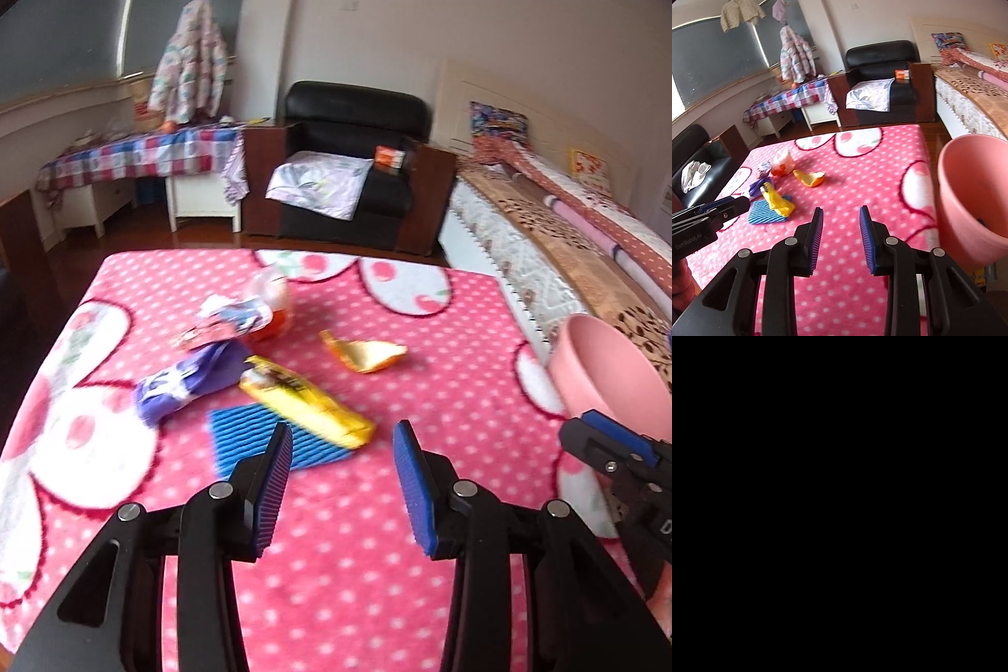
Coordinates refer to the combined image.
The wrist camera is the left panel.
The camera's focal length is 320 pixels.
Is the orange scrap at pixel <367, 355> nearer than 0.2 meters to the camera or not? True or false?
False.

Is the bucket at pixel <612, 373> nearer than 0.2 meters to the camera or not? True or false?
False.

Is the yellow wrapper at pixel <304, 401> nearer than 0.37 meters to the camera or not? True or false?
True.

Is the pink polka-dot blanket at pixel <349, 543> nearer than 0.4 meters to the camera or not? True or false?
True.

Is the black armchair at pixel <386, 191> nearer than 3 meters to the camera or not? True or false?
True.

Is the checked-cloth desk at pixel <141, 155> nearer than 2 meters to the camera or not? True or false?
True.

